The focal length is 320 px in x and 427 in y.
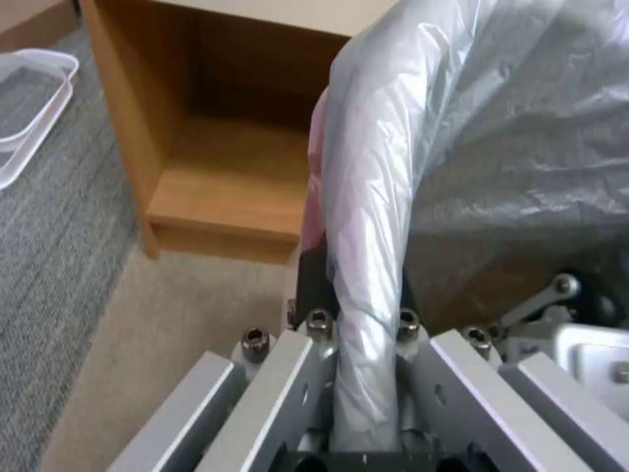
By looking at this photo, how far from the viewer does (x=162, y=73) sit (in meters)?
0.445

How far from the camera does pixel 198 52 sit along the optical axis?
596 millimetres

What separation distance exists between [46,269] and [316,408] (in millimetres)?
505

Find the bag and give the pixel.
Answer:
[373,197]

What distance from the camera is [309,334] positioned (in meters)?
0.103

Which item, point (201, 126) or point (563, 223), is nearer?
point (563, 223)

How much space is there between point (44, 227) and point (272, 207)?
343mm

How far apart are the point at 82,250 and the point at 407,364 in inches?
20.46

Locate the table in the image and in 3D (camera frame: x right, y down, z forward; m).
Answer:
(216, 177), at (-0.147, -0.065, 0.483)

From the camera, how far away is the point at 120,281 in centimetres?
44.7

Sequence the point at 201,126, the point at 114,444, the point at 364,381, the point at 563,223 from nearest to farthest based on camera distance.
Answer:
the point at 364,381 → the point at 563,223 → the point at 114,444 → the point at 201,126

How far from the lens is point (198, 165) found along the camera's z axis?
492mm

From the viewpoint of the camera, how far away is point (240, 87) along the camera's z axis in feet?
2.063

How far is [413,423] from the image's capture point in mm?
96

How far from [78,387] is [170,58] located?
34.7 centimetres

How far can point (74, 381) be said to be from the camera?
37.2cm

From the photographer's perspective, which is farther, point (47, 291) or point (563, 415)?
point (47, 291)

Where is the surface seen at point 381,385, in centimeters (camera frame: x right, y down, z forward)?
(1.9, 3.2, 9.1)

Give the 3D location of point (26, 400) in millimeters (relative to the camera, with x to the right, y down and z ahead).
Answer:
(-321, 138, 356)
